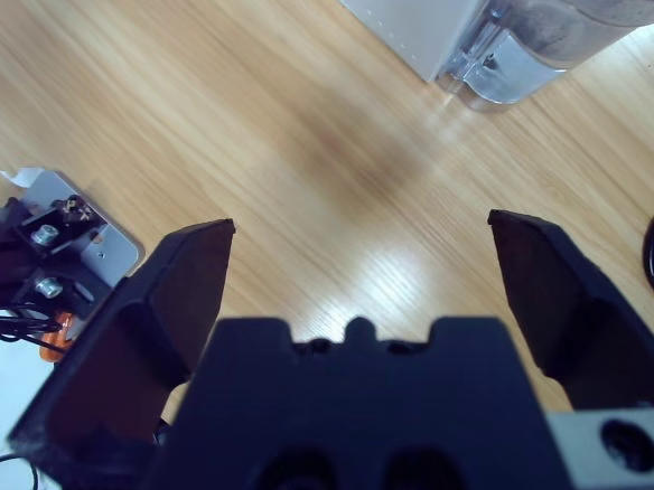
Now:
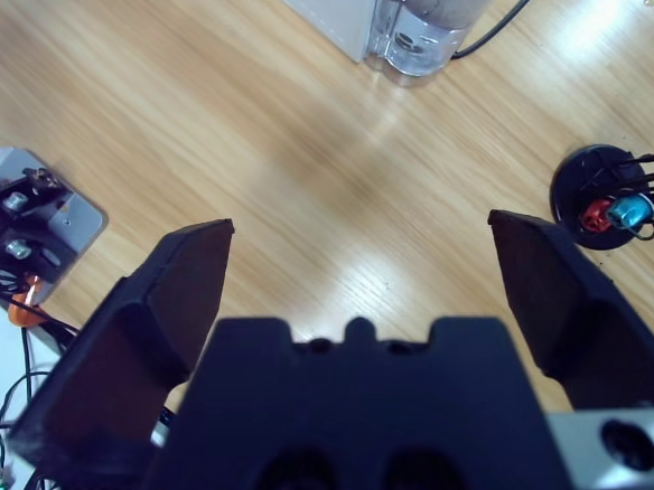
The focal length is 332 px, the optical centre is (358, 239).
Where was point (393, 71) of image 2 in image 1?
[471, 94]
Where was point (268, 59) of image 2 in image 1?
[323, 75]
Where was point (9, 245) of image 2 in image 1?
[39, 284]
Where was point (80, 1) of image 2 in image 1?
[112, 0]
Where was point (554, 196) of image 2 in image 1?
[649, 248]
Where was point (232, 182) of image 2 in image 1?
[277, 217]
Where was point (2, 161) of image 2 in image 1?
[32, 183]
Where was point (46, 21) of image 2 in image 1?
[75, 23]
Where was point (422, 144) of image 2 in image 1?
[497, 181]
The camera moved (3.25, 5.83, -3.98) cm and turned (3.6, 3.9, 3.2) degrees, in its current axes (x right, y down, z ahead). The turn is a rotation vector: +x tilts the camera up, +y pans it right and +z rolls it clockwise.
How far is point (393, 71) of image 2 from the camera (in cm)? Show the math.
In image 1: (471, 94)
Lens distortion: small
Without the rotation = (471, 94) rotated by (-3.6, -3.9, -3.2) degrees = (437, 116)
Parallax in y = 116 - 71 = 45 px
Pixels from centre = 116 - 239 = -123 px
Depth = (focal length × move down - pixels from centre × move ahead) / parallax = (332 × 5.83 - (-123) × (-3.98)) / 45 = (1935.56 - 489.54) / 45 = 1446.02 / 45 = 32.1 cm
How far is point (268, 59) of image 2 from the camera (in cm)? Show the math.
In image 1: (323, 75)
Lens distortion: small
Without the rotation = (323, 75) rotated by (-3.6, -3.9, -3.2) degrees = (293, 101)
Parallax in y = 101 - 59 = 42 px
Pixels from centre = 101 - 239 = -138 px
Depth = (focal length × move down - pixels from centre × move ahead) / parallax = (332 × 5.83 - (-138) × (-3.98)) / 42 = (1935.56 - 549.24) / 42 = 1386.32 / 42 = 33.0 cm
